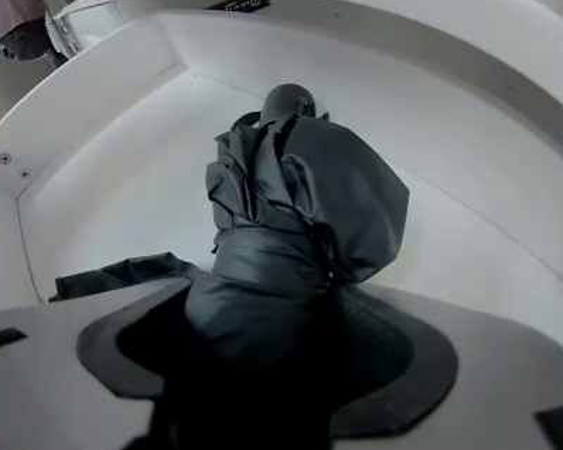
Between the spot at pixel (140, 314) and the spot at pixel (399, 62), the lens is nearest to the spot at pixel (140, 314).
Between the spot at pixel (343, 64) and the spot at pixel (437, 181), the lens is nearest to the spot at pixel (343, 64).
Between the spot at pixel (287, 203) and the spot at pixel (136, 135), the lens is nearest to the spot at pixel (287, 203).
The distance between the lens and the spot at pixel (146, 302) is 3.0 inches.
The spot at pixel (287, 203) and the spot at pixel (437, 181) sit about 5.3 inches from each other.
